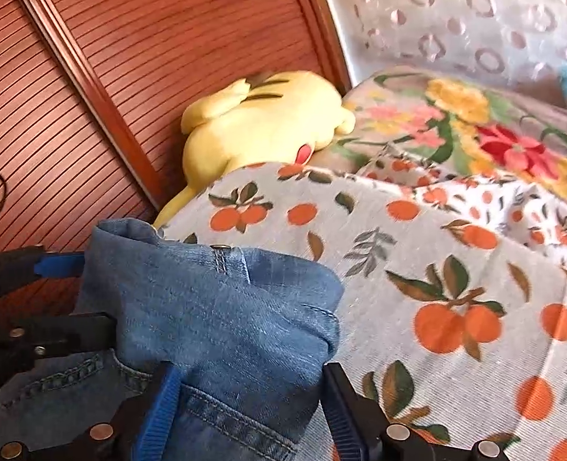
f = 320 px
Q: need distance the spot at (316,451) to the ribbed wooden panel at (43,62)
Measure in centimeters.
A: 65.7 cm
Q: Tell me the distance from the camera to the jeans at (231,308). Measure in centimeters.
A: 12.3 cm
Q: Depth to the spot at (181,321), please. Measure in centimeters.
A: 12.2 cm
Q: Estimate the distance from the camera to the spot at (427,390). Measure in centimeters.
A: 15.5 cm
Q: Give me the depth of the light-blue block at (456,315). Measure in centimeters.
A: No light-blue block in this image
